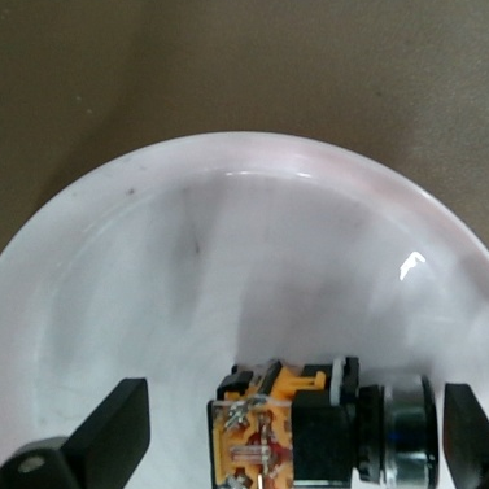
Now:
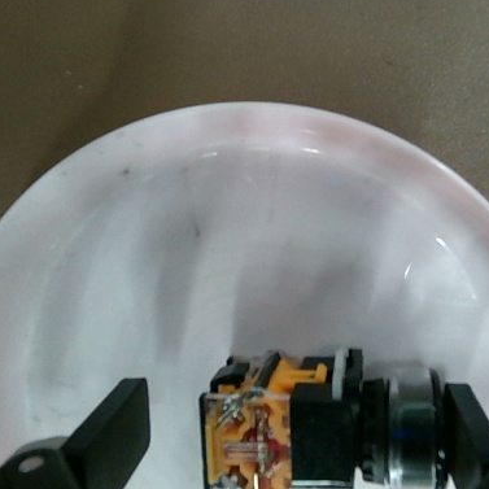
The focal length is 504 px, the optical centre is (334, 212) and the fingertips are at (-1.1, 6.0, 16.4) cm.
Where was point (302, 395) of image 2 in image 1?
[303, 402]
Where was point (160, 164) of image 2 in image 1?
[163, 185]
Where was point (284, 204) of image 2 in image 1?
[280, 224]
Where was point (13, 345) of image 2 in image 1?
[23, 352]
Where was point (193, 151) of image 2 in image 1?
[195, 174]
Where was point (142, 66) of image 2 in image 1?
[147, 93]
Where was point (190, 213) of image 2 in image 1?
[191, 231]
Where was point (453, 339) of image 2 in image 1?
[438, 350]
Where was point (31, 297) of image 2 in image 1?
[41, 307]
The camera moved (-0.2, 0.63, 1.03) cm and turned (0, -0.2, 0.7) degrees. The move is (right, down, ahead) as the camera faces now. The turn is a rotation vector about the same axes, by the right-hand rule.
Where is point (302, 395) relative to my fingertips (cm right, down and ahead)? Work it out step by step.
Match in image 1: (303, 402)
Lens distortion: small
With the camera's turn undone = (303, 402) rotated by (0, 0.2, -0.7) degrees = (307, 402)
Parallax in y = 402 - 395 = 7 px, too small to triangulate
Depth ≈ 12.6 cm
Right of the camera = (x - centre x) × depth / focal length = (302 - 334) × 12.6 / 504 = -0.8 cm
Down from the camera = (y - centre y) × depth / focal length = (395 - 212) × 12.6 / 504 = 4.6 cm
Offset = (right, down, depth) - fingertips = (-0.8, 4.6, 12.6) - (-1.1, 6.0, 16.4) = (0.3, -1.4, -3.8) cm
Would closing now pinch that exact spot? maybe
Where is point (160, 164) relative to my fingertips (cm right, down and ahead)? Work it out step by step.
Match in image 1: (163, 185)
Lens distortion: small
With the camera's turn undone = (163, 185) rotated by (0, 0.2, -0.7) degrees = (165, 187)
Parallax in y = 187 - 164 = 23 px
Pixels from centre = 187 - 212 = -25 px
Depth = (focal length × move down - pixels from centre × move ahead) / parallax = (504 × 0.63 - (-25) × 1.03) / 23 = (317.52 - (-25.75)) / 23 = 343.27 / 23 = 14.9 cm
Right of the camera = (x - centre x) × depth / focal length = (160 - 334) × 14.9 / 504 = -5.1 cm
Down from the camera = (y - centre y) × depth / focal length = (164 - 212) × 14.9 / 504 = -1.4 cm
Offset = (right, down, depth) - fingertips = (-5.1, -1.4, 14.9) - (-1.1, 6.0, 16.4) = (-4.0, -7.4, -1.5) cm
Would closing now pinch that exact spot? no
